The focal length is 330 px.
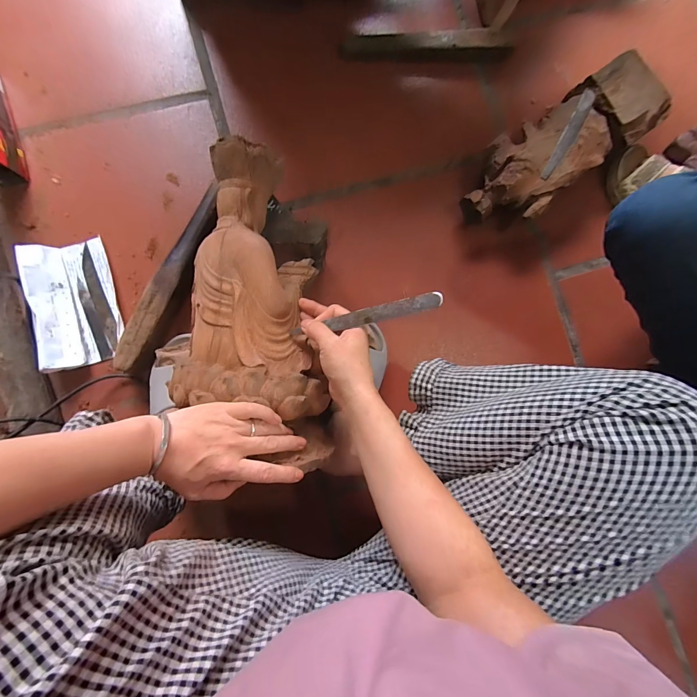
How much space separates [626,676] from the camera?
0.20 m

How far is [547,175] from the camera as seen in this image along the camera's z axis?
55.3 cm

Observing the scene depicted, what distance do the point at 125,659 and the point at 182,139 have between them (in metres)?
0.73

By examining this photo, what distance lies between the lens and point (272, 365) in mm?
385

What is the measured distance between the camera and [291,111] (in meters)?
0.66

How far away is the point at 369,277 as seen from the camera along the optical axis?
2.036ft

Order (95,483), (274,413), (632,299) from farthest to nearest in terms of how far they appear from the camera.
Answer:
(632,299) → (274,413) → (95,483)

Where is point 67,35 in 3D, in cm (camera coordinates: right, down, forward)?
(-54.0, -60.0, 64.0)

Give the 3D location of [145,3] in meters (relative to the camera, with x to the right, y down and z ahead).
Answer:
(-0.395, -0.672, 0.648)

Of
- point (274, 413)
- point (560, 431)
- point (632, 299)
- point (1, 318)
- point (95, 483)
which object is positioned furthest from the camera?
point (1, 318)

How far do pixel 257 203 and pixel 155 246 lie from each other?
299mm

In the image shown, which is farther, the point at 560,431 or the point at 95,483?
the point at 560,431

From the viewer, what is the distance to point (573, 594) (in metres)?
0.30

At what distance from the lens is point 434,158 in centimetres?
64.8

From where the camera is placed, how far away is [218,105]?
2.106 feet

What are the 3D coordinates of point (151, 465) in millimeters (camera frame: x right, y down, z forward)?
(-182, 108, 308)

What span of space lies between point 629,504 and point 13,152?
990mm

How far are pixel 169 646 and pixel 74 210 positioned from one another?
2.307 feet

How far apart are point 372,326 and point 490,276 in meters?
0.24

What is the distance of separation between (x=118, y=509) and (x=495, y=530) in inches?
14.00

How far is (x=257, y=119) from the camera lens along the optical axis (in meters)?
0.64

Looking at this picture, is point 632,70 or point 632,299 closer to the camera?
point 632,299

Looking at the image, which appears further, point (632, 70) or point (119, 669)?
point (632, 70)
